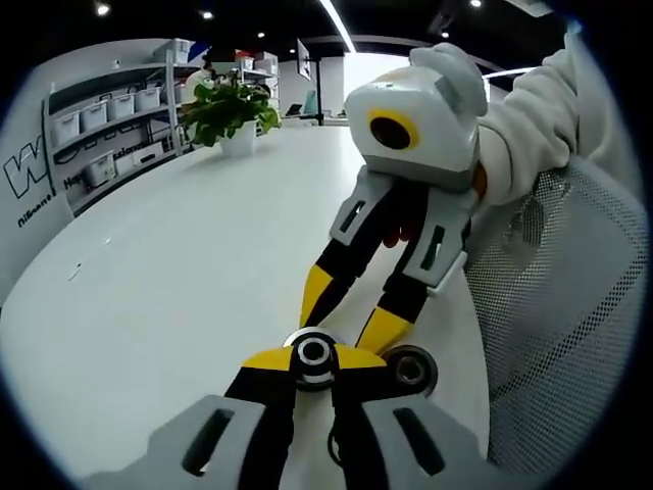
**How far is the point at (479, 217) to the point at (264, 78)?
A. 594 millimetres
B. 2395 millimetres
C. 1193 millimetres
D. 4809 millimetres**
D. 4809 millimetres

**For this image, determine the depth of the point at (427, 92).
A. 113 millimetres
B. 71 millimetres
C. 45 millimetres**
B. 71 millimetres

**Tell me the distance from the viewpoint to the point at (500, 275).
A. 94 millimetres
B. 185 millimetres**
B. 185 millimetres

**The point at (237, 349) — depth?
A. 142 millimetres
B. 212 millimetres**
A. 142 millimetres

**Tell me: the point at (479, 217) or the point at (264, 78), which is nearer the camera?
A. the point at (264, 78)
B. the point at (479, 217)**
B. the point at (479, 217)

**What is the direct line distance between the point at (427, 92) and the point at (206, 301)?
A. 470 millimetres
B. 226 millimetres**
B. 226 millimetres

